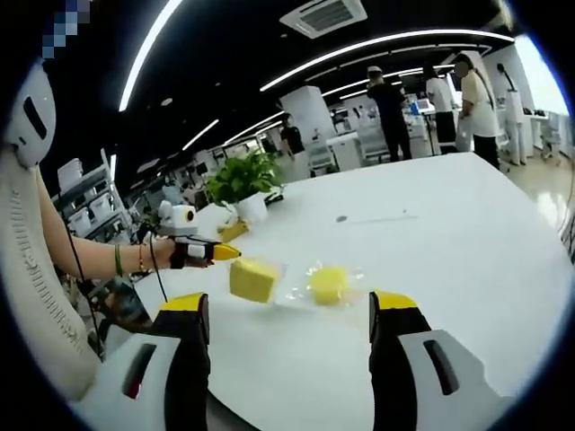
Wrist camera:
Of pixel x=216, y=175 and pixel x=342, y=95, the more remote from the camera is pixel x=342, y=95.
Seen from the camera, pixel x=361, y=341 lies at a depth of 9.0 in.
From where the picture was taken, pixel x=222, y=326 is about 14.1 in away.
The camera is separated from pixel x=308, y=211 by 30.6 in.
